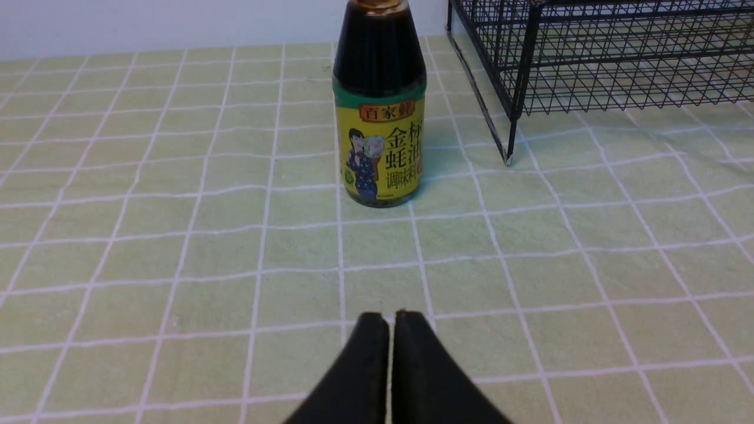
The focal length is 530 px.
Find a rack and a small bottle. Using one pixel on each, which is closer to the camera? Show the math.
Rack: pixel (692, 33), depth ≈ 56.9 cm
Small bottle: pixel (378, 69), depth ≈ 29.4 cm
Comparison: 29.4 < 56.9
Closer to the camera: small bottle
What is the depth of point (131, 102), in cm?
47.3
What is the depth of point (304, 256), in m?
0.333
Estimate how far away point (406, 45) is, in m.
0.294
